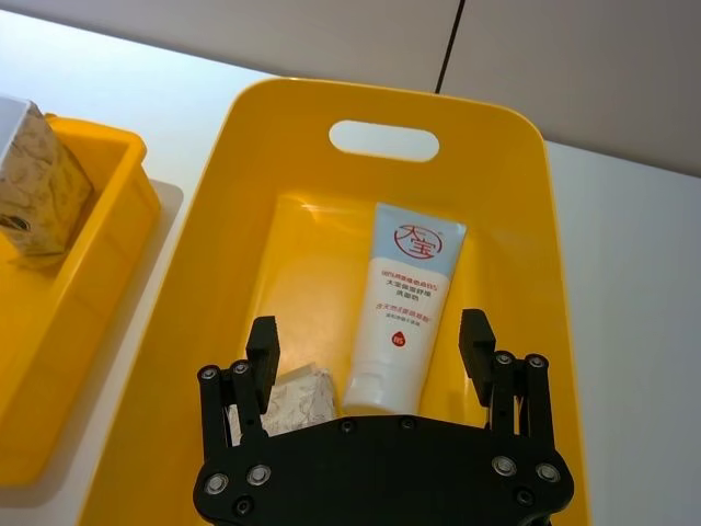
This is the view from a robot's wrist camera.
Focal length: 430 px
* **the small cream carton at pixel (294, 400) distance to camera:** 28.7 centimetres
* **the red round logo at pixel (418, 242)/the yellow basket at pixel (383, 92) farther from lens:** The red round logo
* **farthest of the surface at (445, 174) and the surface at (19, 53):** The surface at (19, 53)
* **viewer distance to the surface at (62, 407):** 27.8 centimetres
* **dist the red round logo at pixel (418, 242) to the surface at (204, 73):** 28.6 centimetres
